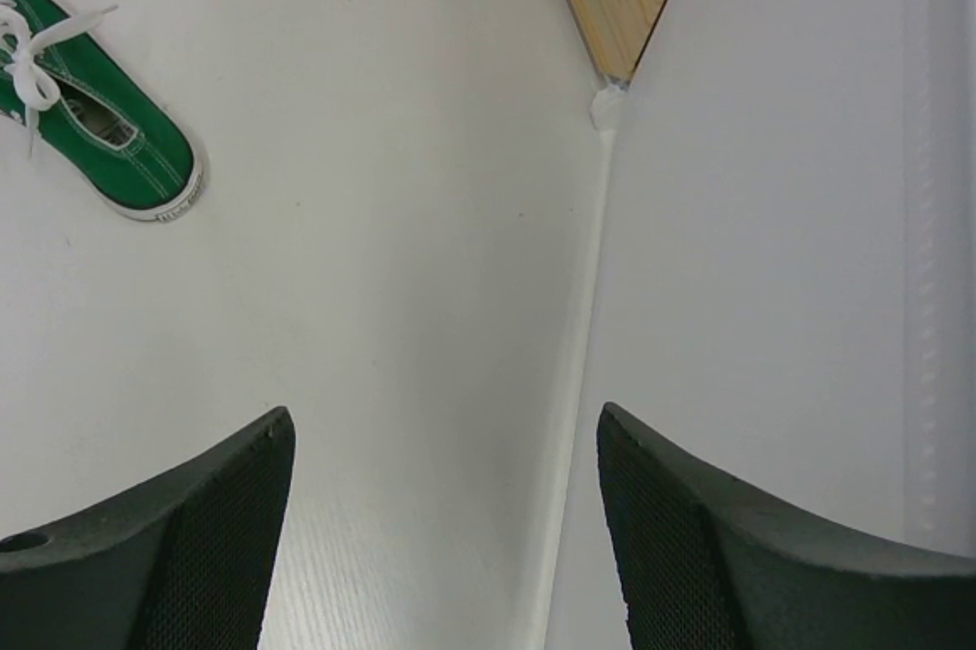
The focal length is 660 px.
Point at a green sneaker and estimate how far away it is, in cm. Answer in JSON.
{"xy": [14, 52], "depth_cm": 37.5}
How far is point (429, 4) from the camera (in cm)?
48.3
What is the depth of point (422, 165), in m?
0.450
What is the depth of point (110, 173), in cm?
39.3
